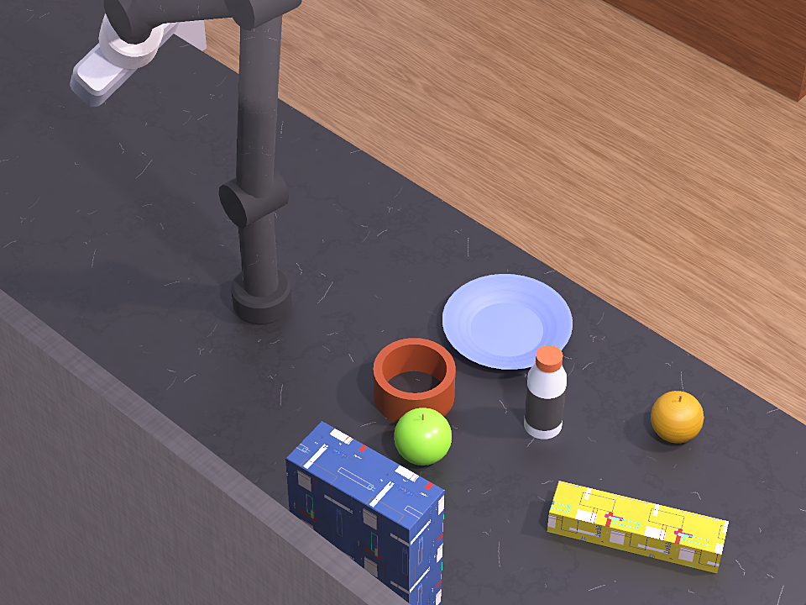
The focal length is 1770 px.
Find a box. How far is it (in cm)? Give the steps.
Location: (370, 511)
Edge pixels: (296, 447), (441, 558)
Span in pixels = √((441 - 296)² + (558 - 447)²) = 183 px
Actual span ≈ 19.0 cm
Distance from the camera = focal length · actual span / span in pixels = 1770 · 19.0 / 183 = 183.8 cm
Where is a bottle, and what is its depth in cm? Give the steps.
Location: (546, 394)
Edge pixels: (526, 390), (564, 394)
Span in pixels = √((564 - 526)² + (394 - 390)²) = 38 px
Actual span ≈ 4.4 cm
Distance from the camera = focal length · actual span / span in pixels = 1770 · 4.4 / 38 = 204.9 cm
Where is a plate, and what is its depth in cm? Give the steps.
Location: (505, 320)
Edge pixels: (442, 321), (572, 321)
Span in pixels = 572 - 442 = 130 px
Actual span ≈ 15.8 cm
Distance from the camera = focal length · actual span / span in pixels = 1770 · 15.8 / 130 = 215.1 cm
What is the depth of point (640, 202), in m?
3.254
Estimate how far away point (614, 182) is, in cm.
329.2
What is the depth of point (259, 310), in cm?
216.0
